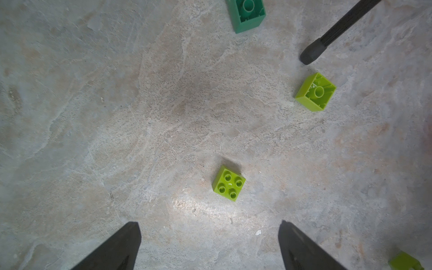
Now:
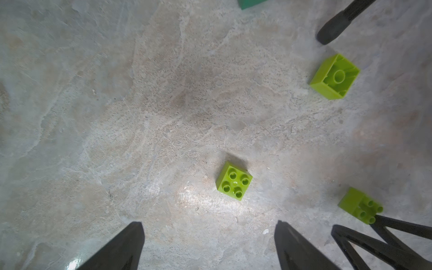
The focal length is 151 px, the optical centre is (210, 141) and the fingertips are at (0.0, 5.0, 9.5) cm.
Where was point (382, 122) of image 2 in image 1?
[358, 132]
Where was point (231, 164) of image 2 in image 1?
[226, 168]
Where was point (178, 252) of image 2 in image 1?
[174, 253]
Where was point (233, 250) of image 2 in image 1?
[228, 251]
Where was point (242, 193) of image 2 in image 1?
[236, 195]
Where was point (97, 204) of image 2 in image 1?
[99, 205]
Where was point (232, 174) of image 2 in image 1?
[227, 177]
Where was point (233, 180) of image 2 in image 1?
[228, 182]
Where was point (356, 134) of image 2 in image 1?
[337, 142]
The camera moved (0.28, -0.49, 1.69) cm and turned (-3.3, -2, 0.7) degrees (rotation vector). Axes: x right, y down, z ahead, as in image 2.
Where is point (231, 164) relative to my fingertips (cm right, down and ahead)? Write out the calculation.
Match in image 1: (226, 168)
Lens distortion: small
With the camera's turn undone = (226, 168) rotated by (3.3, 2, -0.7) degrees = (231, 159)
Shift in y = 159 - 164 = -5 px, too small to triangulate
Depth: about 17.3 cm
Right of the camera: about 2.5 cm
Down from the camera: about 2.4 cm
Offset = (right, down, depth) - fingertips = (2.5, 2.4, 17.3) - (0.0, 5.0, 9.5) = (2.5, -2.6, 7.8) cm
Is that point where the fingertips would close? no
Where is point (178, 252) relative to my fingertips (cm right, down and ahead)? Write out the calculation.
Match in image 1: (174, 253)
Lens distortion: small
With the camera's turn undone = (174, 253) rotated by (3.3, 2, -0.7) degrees = (182, 240)
Shift in y = 240 - 252 = -12 px
Pixels from centre = 240 - 141 = 99 px
Depth = (focal length * move down - pixels from centre * move ahead) / shift = (151 * (-0.49) - 99 * 1.69) / (-12) = (-73.99 - 167.31) / (-12) = -241.3 / (-12) = 20.1 cm
Right of the camera: about -4.3 cm
Down from the camera: about 13.8 cm
Offset = (right, down, depth) - fingertips = (-4.3, 13.8, 20.1) - (0.0, 5.0, 9.5) = (-4.3, 8.8, 10.6) cm
Is that point where the fingertips would close? no
